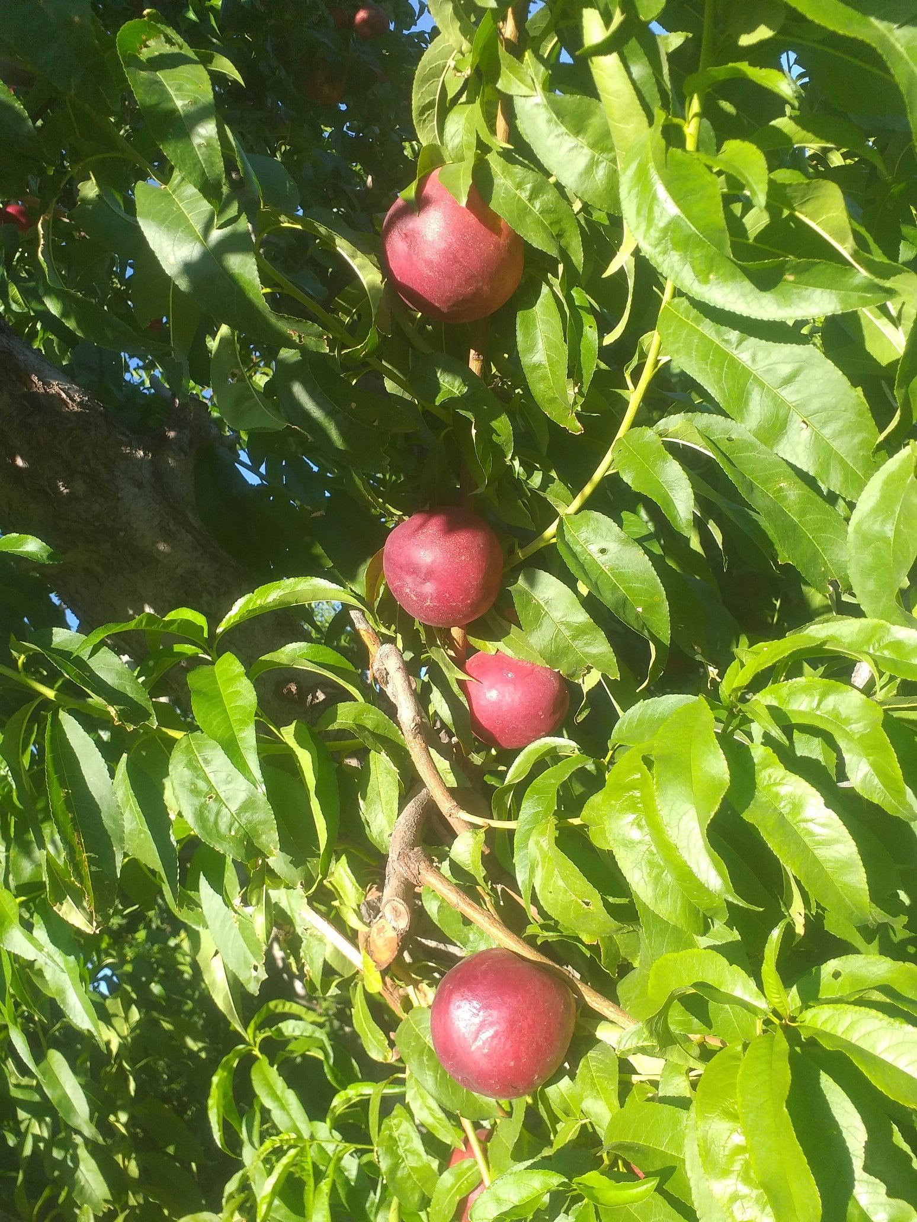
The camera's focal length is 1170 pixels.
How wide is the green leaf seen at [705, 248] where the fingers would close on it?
Maybe 4.2 centimeters.
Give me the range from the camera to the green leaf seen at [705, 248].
Its depth is about 43.1 centimeters.
